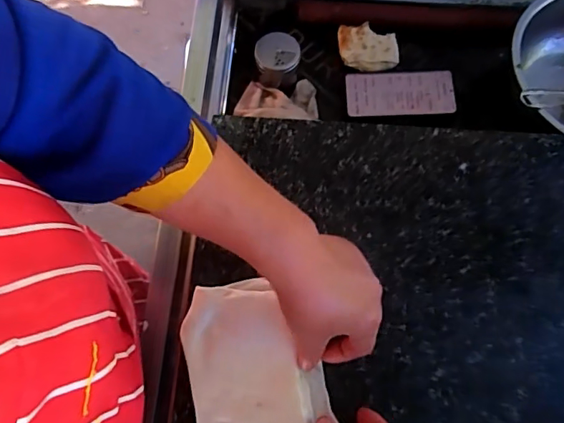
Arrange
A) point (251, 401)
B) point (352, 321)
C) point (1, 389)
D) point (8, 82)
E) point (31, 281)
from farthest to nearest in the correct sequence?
point (251, 401)
point (352, 321)
point (8, 82)
point (31, 281)
point (1, 389)

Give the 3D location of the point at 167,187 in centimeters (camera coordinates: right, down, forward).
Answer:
(-7.0, -1.5, 30.7)

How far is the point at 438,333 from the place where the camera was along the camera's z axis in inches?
18.31

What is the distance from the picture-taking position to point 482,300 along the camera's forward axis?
472 millimetres

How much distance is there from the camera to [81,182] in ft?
0.967

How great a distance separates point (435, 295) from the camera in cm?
47.3

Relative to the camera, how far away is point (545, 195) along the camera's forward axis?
495mm

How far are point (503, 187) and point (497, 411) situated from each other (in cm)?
20.2

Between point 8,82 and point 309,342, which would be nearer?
point 8,82

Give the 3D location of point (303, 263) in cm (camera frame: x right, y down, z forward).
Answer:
(1.5, 3.6, 36.1)

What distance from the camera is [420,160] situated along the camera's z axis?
0.506 meters

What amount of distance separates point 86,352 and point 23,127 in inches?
5.07

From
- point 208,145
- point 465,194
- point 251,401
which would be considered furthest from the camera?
point 465,194

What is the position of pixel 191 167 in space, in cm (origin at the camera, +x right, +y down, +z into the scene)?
(-5.6, -2.8, 30.6)

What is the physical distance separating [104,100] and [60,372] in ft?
0.490

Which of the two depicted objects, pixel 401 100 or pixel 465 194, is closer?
pixel 465 194

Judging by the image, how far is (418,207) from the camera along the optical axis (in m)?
0.495

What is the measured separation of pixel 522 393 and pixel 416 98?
1.333 feet

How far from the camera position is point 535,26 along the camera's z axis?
70.1cm

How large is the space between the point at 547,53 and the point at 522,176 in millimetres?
350

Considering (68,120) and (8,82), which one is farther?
(68,120)

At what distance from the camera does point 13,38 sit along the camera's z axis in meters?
0.231

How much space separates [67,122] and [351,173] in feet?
0.970
